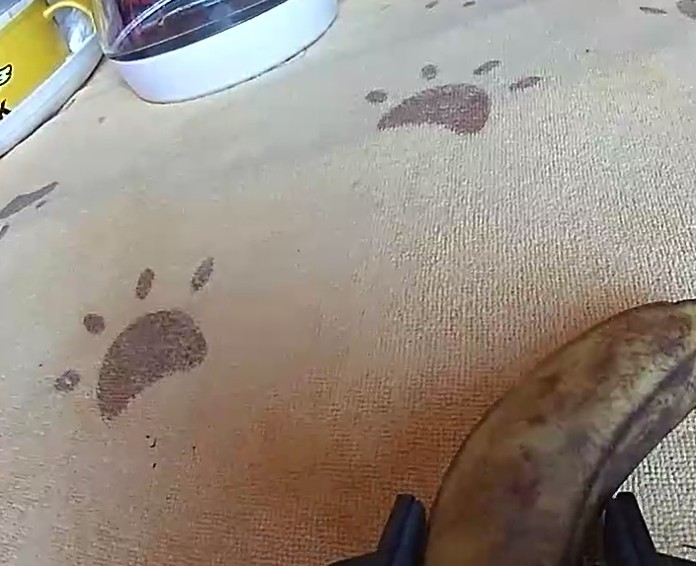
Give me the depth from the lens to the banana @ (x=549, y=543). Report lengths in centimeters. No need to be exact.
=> 9cm.
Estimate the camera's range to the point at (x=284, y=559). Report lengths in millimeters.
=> 132mm.
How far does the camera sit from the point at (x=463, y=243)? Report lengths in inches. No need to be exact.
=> 7in.
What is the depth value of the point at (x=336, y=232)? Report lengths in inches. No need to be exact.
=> 8in.
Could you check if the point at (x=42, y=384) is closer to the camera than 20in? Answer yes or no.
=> Yes.
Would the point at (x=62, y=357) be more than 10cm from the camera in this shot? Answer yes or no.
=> Yes.
